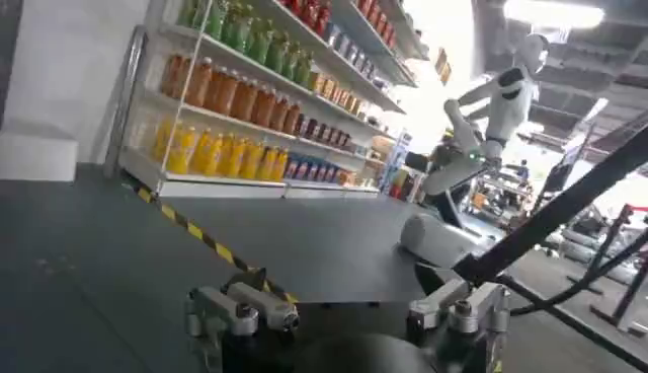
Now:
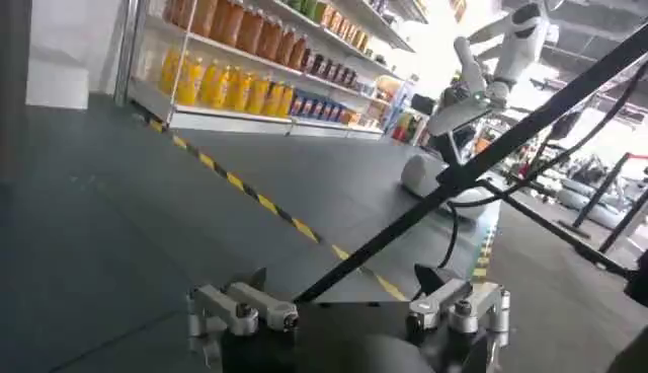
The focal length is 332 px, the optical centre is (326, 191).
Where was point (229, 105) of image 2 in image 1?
[222, 172]
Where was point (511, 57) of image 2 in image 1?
[502, 117]
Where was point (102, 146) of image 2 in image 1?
[81, 221]
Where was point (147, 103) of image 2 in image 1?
[137, 173]
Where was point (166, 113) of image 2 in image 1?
[155, 182]
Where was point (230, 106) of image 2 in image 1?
[223, 173]
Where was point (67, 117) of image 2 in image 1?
[48, 190]
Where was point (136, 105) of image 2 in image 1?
[126, 175]
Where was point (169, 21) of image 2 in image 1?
[163, 94]
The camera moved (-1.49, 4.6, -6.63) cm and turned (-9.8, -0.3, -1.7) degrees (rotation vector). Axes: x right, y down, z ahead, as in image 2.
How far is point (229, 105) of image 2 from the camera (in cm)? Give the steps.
In image 1: (222, 172)
Lens distortion: small
Corrected for the turn = (222, 172) rotated by (9.8, 0.3, 1.7) degrees = (223, 111)
Shift in x = 223 − 229 = -6 px, too small to triangulate
Estimated depth ≈ 202.3 cm
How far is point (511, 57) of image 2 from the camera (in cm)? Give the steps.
In image 1: (502, 117)
Lens distortion: small
Corrected for the turn = (502, 117) rotated by (9.8, 0.3, 1.7) degrees = (517, 60)
Shift in x = 517 − 511 = 6 px, too small to triangulate
Estimated depth ≈ 205.5 cm
